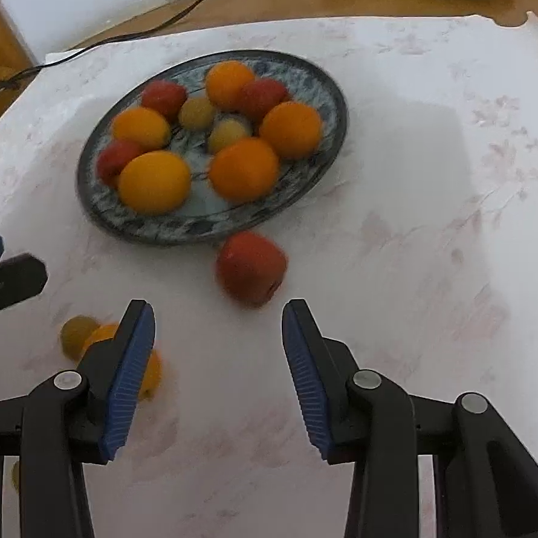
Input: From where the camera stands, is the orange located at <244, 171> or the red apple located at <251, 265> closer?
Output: Looks like the red apple.
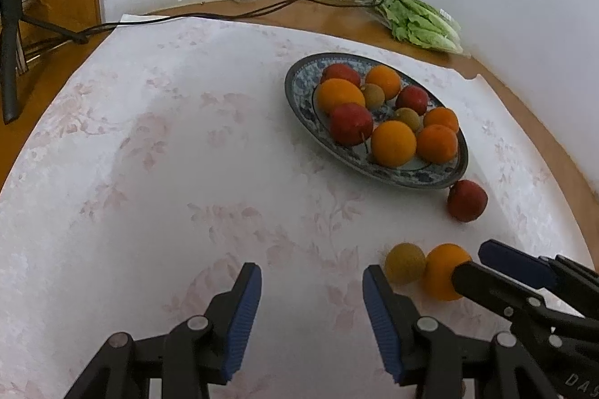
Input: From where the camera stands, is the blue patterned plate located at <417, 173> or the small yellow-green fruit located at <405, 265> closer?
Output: Looks like the small yellow-green fruit.
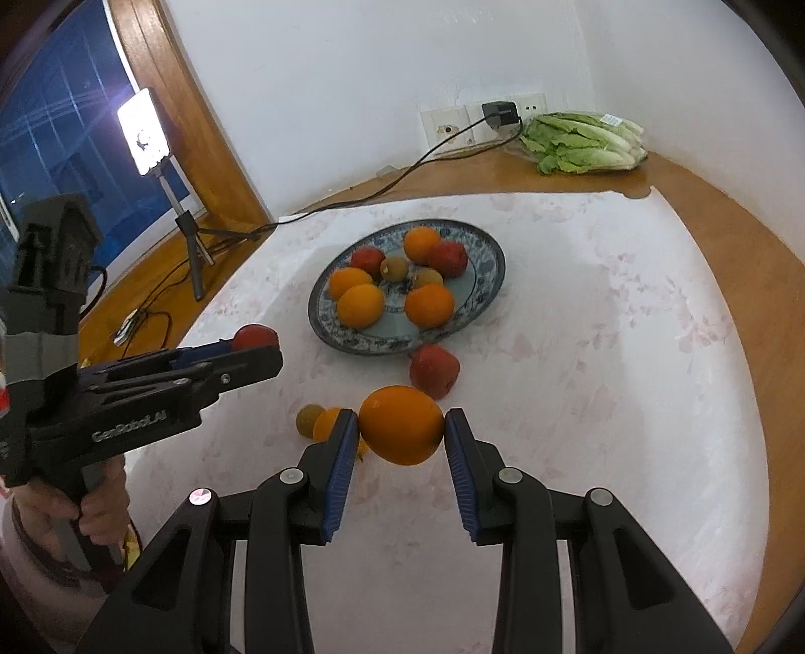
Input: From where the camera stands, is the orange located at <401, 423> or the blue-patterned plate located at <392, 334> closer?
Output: Looks like the orange.
